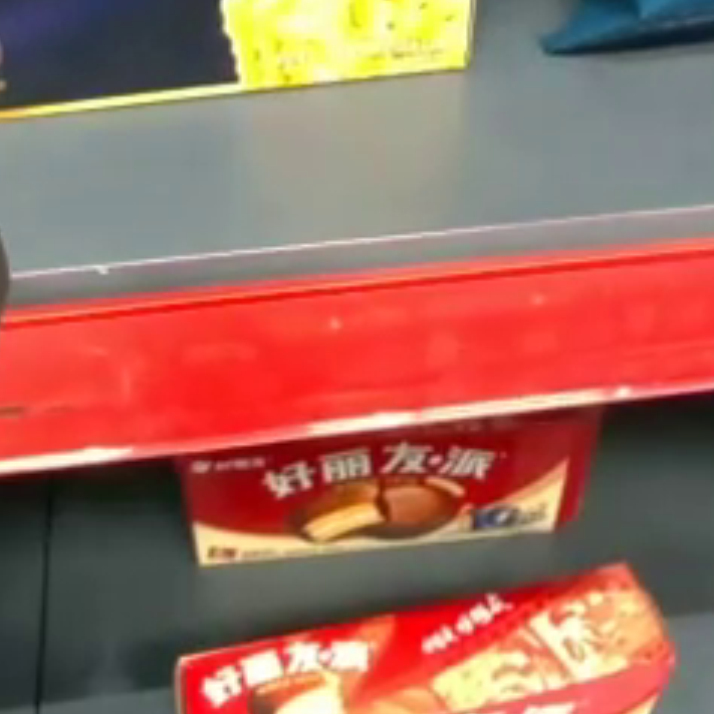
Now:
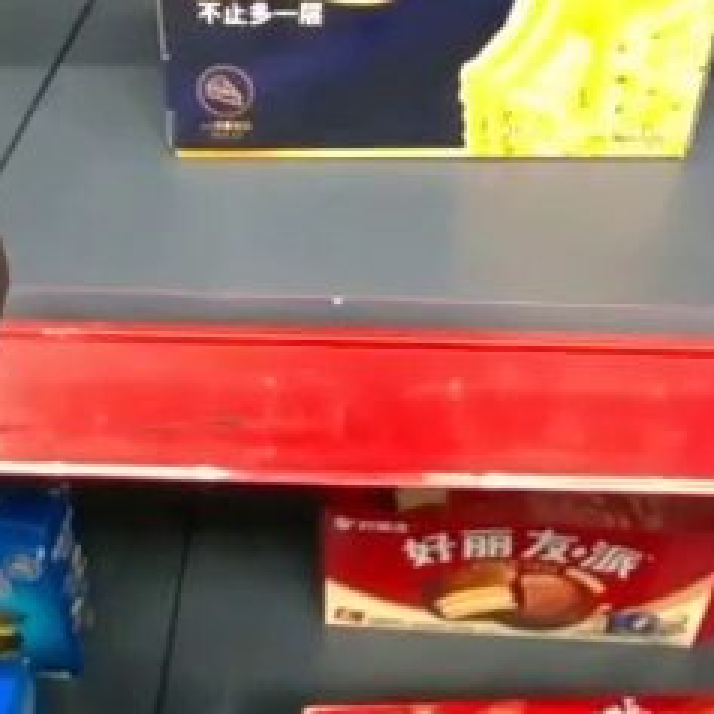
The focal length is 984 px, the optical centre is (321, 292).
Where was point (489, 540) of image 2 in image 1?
[347, 462]
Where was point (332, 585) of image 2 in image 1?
[201, 528]
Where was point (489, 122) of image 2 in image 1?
[261, 53]
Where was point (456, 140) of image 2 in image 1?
[229, 75]
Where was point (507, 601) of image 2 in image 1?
[373, 516]
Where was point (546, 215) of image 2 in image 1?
[328, 146]
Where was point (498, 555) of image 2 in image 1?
[358, 475]
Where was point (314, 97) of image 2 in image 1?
[68, 47]
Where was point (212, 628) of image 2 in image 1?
[84, 589]
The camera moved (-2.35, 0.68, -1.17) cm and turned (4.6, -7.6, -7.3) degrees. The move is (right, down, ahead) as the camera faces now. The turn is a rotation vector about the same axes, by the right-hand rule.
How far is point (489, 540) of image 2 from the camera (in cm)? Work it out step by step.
In image 1: (347, 462)
Lens distortion: small
Without the rotation = (347, 462) rotated by (-4.6, 7.6, 7.3) degrees = (452, 557)
Parallax in x = 452 - 489 = -37 px
Pixels from centre = 452 - 321 = 131 px
Depth = (focal length * move right - pixels from centre * move ahead) / parallax = (984 * (-2.35) - 131 * (-1.17)) / (-37) = (-2312.4 - (-153.27)) / (-37) = -2159.13 / (-37) = 58.4 cm
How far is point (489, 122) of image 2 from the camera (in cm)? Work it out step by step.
In image 1: (261, 53)
Lens distortion: small
Without the rotation = (261, 53) rotated by (-4.6, 7.6, 7.3) degrees = (417, 137)
Parallax in x = 417 - 489 = -72 px
Pixels from centre = 417 - 321 = 96 px
Depth = (focal length * move right - pixels from centre * move ahead) / parallax = (984 * (-2.35) - 96 * (-1.17)) / (-72) = (-2312.4 - (-112.32)) / (-72) = -2200.08 / (-72) = 30.6 cm
